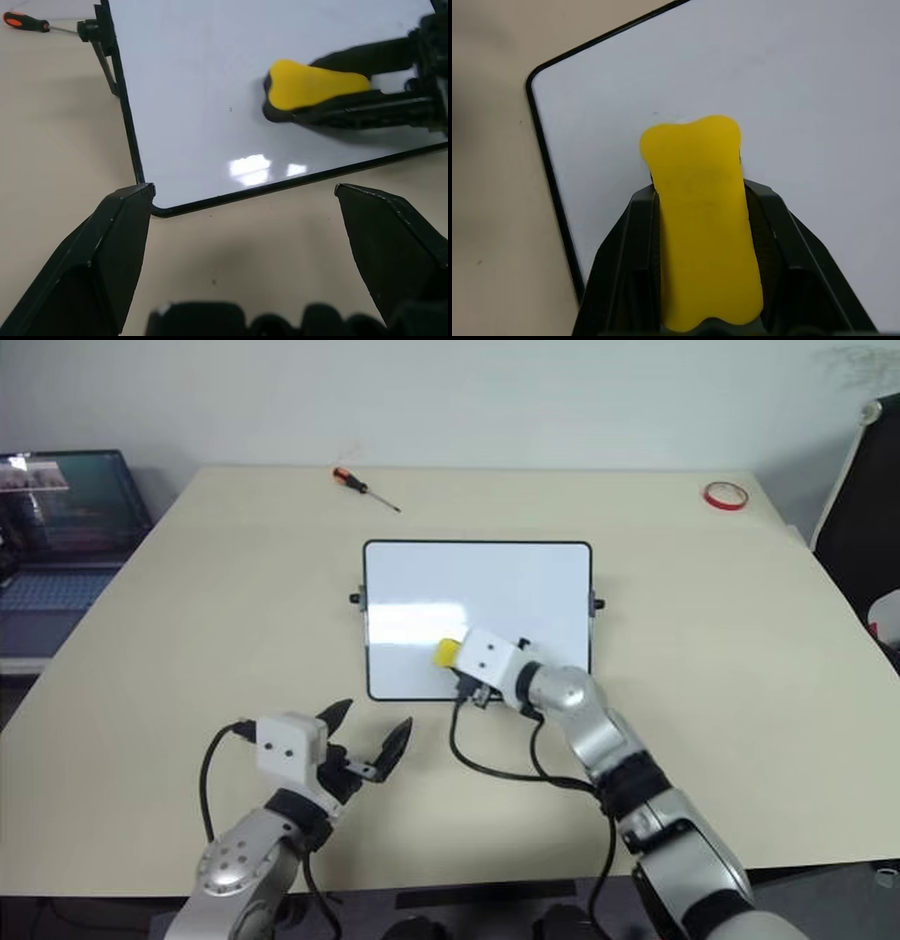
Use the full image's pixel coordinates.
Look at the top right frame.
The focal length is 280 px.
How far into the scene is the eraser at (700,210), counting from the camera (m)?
0.084m
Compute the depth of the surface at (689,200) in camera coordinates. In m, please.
0.086m
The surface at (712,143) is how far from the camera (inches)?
3.7in
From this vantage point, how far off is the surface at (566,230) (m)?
0.106m
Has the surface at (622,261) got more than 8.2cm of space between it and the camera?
no
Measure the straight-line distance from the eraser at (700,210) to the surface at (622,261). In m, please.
0.030m
